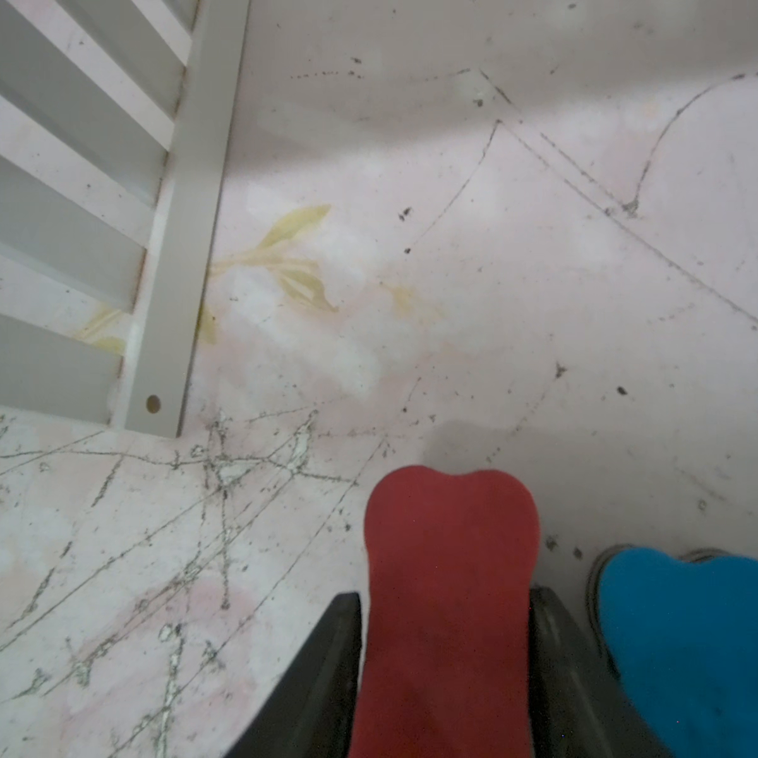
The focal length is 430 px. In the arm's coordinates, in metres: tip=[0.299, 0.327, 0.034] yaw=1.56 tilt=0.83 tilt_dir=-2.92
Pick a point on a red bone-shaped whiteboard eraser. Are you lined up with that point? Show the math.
Red bone-shaped whiteboard eraser: at (450, 525)
Where the gripper would land if lowered vertically: (439, 613)
Error right in the picture ≈ 0.004 m
Error up in the picture ≈ 0.018 m
Picture right, in the arm's axes = (cos(yaw), sin(yaw)) = (cos(1.56), sin(1.56)) = (0.011, 1.000)
Picture up, in the arm's axes = (-sin(yaw), cos(yaw)) = (-1.000, 0.011)
Move = error right × picture right + error up × picture up = 0.004 × (0.011, 1.000) + 0.018 × (-1.000, 0.011) = (-0.018, 0.004) m
Goal = tip + move = (0.299, 0.327) + (-0.018, 0.004) = (0.281, 0.331) m
Distance to move = √((-0.018)² + 0.004²) = 0.018 m
Lined up (within 0.02 m)? 0.018 < 0.02, so yes
